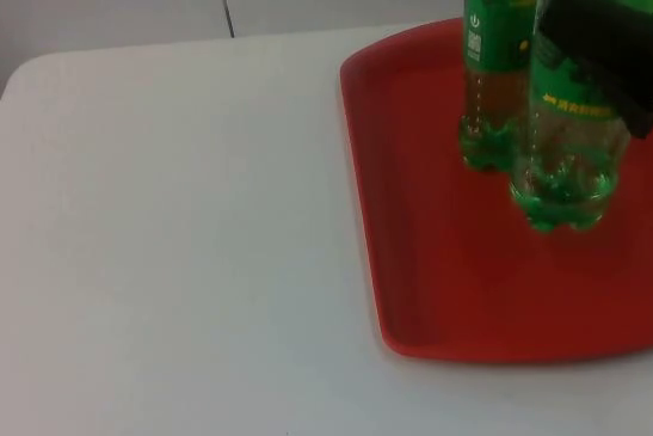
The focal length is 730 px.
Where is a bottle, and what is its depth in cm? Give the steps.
Position in the image: (574, 140)
Opposite edges: (525, 129), (626, 147)
Apparent span = sqrt((626 - 525)^2 + (147 - 129)^2) = 103 px
Physical span ≈ 5.8 cm
Depth = focal length * physical span / apparent span = 730 * 5.8 / 103 = 41.1 cm
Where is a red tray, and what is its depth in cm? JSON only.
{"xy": [473, 287], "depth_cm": 50.9}
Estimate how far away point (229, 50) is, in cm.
71.5
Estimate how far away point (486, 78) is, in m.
0.519
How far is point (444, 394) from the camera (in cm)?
45.7
